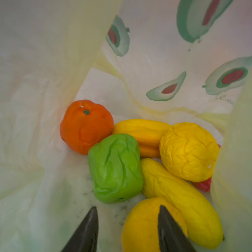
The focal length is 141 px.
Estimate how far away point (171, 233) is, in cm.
6.8
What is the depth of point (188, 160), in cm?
15.5
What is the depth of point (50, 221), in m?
0.161
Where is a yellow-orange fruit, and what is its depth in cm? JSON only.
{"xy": [140, 227], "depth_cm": 12.1}
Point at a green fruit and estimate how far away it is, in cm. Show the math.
Location: (115, 168)
Edge pixels: (90, 173), (140, 163)
Size in pixels = √((140 - 90)² + (173 - 163)²) = 51 px
Actual size ≈ 6.0 cm
Depth = focal length × actual size / size in pixels = 141 × 6.0 / 51 = 16.6 cm
